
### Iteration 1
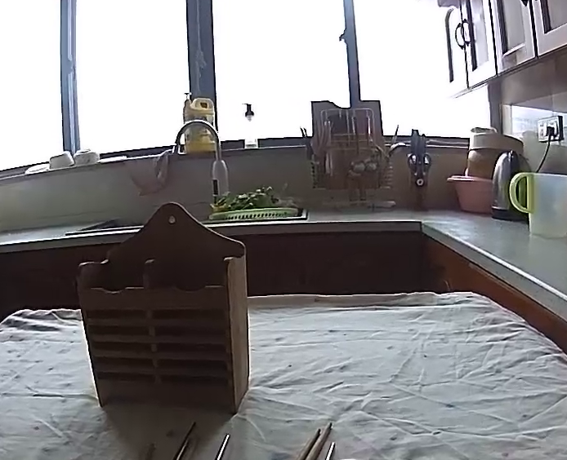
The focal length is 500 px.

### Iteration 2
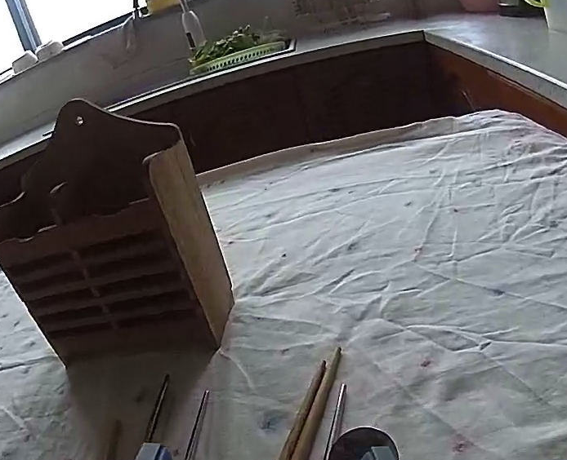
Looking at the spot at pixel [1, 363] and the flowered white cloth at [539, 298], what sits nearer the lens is the flowered white cloth at [539, 298].
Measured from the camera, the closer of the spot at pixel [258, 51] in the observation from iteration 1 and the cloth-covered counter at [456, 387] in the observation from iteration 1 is the cloth-covered counter at [456, 387] in the observation from iteration 1.
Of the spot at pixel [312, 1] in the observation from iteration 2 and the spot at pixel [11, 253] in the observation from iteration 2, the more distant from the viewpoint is the spot at pixel [312, 1] in the observation from iteration 2.
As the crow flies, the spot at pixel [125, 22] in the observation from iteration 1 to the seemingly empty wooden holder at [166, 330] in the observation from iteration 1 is 2.21 m.
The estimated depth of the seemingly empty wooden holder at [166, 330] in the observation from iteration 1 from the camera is 0.43 m.
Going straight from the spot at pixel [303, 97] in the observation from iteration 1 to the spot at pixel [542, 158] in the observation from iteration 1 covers 1.06 m.
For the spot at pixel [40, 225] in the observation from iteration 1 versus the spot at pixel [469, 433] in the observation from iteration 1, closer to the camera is the spot at pixel [469, 433] in the observation from iteration 1.
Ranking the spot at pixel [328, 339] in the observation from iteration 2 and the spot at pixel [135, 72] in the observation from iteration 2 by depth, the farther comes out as the spot at pixel [135, 72] in the observation from iteration 2.
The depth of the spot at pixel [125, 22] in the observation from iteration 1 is 2.23 m.
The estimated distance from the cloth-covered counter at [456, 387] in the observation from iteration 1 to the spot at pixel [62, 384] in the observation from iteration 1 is 0.42 m.
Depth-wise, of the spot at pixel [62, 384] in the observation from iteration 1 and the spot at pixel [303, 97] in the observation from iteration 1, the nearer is the spot at pixel [62, 384] in the observation from iteration 1.
